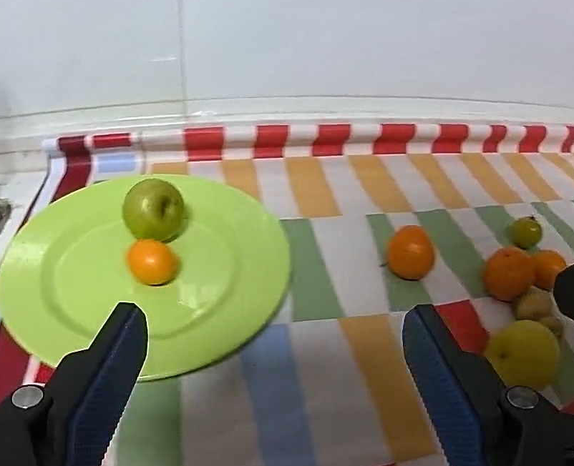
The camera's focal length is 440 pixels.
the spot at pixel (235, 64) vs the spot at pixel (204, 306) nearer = spot at pixel (204, 306)
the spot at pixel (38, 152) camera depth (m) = 0.42
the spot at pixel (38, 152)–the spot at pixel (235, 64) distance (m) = 0.24
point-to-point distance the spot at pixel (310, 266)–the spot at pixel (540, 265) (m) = 0.19
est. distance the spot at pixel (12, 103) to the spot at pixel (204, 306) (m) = 0.32
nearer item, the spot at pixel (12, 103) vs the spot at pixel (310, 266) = spot at pixel (310, 266)
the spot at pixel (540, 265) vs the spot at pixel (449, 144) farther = spot at pixel (449, 144)
